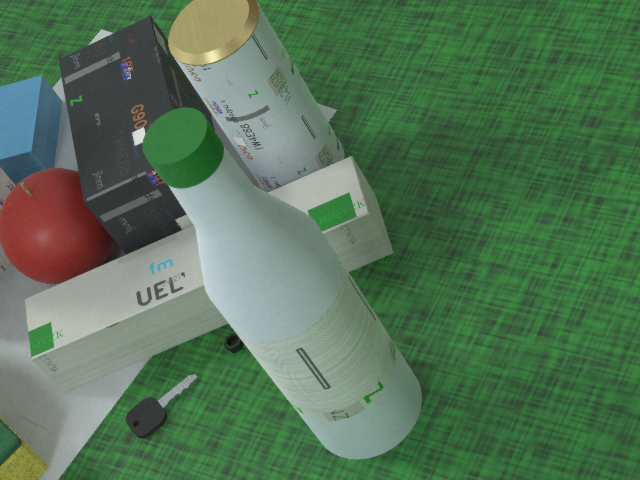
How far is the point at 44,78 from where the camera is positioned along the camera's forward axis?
108.5cm

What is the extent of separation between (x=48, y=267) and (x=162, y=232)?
0.071 meters

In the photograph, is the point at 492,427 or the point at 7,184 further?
the point at 7,184

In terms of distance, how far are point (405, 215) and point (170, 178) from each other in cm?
26.0

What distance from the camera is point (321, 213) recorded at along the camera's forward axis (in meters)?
0.905

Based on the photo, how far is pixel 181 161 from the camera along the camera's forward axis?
2.261 ft

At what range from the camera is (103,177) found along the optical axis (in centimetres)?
92.5

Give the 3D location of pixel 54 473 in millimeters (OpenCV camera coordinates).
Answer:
(-146, 129, 922)

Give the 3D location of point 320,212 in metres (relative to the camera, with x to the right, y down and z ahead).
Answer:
(0.000, -0.015, 0.905)

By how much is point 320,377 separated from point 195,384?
0.486 feet

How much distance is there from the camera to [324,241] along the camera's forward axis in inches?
30.01

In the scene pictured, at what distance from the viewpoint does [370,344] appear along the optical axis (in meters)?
0.801

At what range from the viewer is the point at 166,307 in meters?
0.915

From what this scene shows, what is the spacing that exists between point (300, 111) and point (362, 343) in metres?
0.176

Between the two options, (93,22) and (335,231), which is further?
(93,22)

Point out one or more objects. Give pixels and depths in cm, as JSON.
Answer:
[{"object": "bottle", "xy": [287, 295], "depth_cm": 74.5}, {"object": "box", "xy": [170, 289], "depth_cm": 91.4}]

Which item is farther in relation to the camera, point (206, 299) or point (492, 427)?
point (206, 299)

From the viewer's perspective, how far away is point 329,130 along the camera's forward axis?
0.953m
